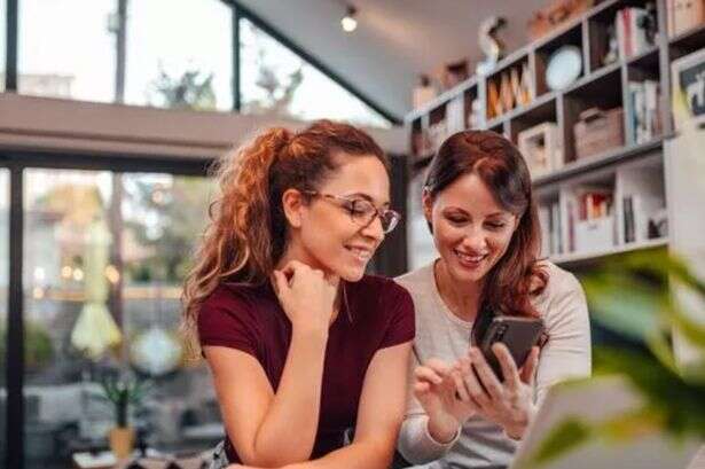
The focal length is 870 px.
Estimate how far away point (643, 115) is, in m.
3.321
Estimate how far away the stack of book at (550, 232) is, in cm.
396.1
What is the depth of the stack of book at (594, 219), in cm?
367.4
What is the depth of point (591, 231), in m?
3.592
